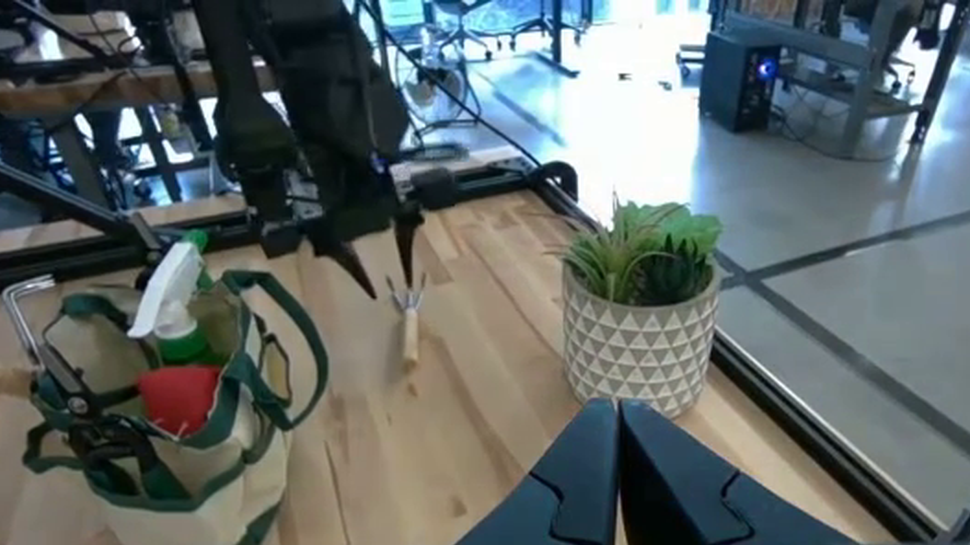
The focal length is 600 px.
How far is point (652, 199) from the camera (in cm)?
281.4
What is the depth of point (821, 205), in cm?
278.5
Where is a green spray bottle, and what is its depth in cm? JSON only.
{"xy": [164, 319], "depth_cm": 41.1}
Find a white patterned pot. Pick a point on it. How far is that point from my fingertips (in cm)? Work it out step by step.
Where the fingertips would meet: at (627, 427), depth ~ 10.9 cm
White patterned pot: at (635, 347), depth ~ 46.7 cm
Ahead = object depth - fingertip depth = 46.7 - 10.9 = 35.8 cm
Right of the fingertips ~ 4.1 cm
Down from the fingertips ~ -0.2 cm
Distance = sqrt(ahead**2 + right**2 + down**2) = sqrt(35.8**2 + 4.1**2 + (-0.2)**2) = 36.0 cm
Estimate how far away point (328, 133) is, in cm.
46.1
